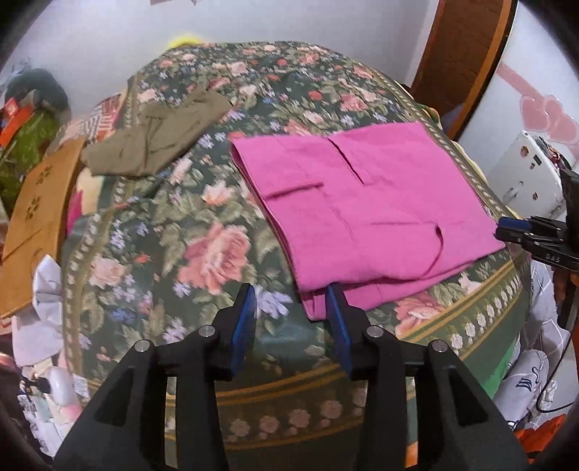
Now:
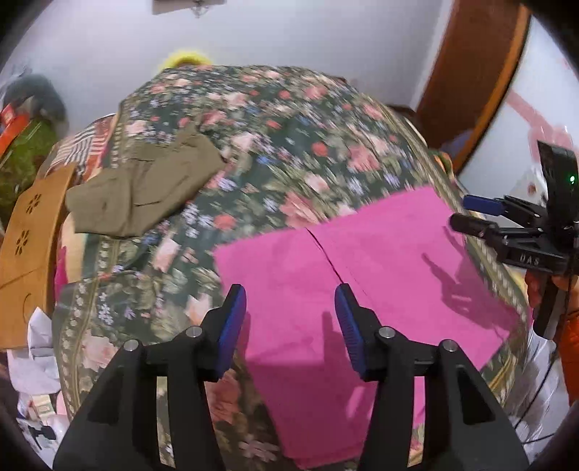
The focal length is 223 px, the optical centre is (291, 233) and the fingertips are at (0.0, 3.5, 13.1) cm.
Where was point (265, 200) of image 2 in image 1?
[271, 123]
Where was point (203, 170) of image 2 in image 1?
[212, 115]
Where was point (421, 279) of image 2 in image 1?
[414, 183]
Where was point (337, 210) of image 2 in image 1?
[332, 135]
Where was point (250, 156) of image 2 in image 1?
[256, 97]
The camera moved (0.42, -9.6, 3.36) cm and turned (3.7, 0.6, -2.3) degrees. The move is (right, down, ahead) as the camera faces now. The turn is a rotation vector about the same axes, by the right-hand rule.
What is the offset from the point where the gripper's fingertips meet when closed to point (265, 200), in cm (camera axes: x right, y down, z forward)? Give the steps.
In image 1: (271, 123)
Lens distortion: too large to triangulate
Estimated depth ≈ 25.4 cm
Right of the camera = (x - centre x) * depth / focal length = (265 - 291) * 25.4 / 223 = -3.0 cm
Down from the camera = (y - centre y) * depth / focal length = (200 - 233) * 25.4 / 223 = -3.8 cm
From the fingertips = (right, down, depth) - fingertips = (-3.0, -3.8, 25.4) - (0.0, 3.5, 13.1) = (-3.0, -7.3, 12.3) cm
Between the fingers? no
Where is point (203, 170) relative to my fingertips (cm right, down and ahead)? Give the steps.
In image 1: (212, 115)
Lens distortion: too large to triangulate
Estimated depth ≈ 31.5 cm
Right of the camera ≈ -13.6 cm
Down from the camera ≈ -9.6 cm
From the fingertips = (right, down, depth) - fingertips = (-13.6, -9.6, 31.5) - (0.0, 3.5, 13.1) = (-13.6, -13.1, 18.4) cm
Between the fingers? no
